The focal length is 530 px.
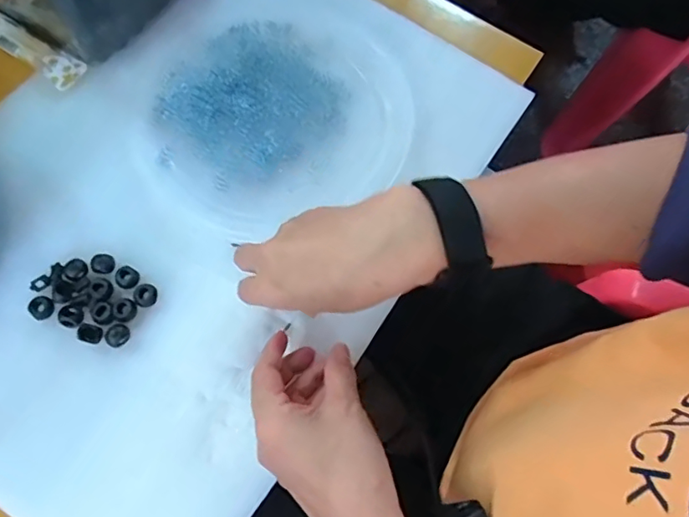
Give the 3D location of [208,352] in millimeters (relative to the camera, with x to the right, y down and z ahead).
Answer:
(-105, 73, 404)

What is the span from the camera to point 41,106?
44.2 cm

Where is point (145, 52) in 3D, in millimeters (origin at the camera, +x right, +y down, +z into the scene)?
(-186, -193, 483)

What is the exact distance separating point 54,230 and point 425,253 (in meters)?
0.299

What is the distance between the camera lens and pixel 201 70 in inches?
18.82

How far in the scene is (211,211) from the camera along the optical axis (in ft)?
1.434

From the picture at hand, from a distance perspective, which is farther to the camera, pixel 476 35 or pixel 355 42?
pixel 476 35

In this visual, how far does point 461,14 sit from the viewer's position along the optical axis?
559mm

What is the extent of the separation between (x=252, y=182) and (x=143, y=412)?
0.203 m

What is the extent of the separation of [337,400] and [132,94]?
32.5 cm

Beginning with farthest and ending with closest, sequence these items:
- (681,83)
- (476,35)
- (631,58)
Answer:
(681,83), (631,58), (476,35)

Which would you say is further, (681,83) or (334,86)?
(681,83)

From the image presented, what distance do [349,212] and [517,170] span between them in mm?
111

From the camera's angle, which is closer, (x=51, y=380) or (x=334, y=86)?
(x=51, y=380)

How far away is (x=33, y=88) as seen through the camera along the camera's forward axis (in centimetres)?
44.7

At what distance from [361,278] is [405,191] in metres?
0.061

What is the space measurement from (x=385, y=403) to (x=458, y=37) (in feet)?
1.302

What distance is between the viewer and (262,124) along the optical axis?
1.522ft

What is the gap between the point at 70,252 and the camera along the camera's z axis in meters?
0.409

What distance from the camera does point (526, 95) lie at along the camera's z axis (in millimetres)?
515

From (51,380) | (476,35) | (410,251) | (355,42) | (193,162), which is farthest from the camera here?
(476,35)

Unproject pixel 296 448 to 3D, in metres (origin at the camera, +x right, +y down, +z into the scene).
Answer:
(-0.029, 0.115, 0.320)

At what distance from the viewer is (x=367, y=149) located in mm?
470
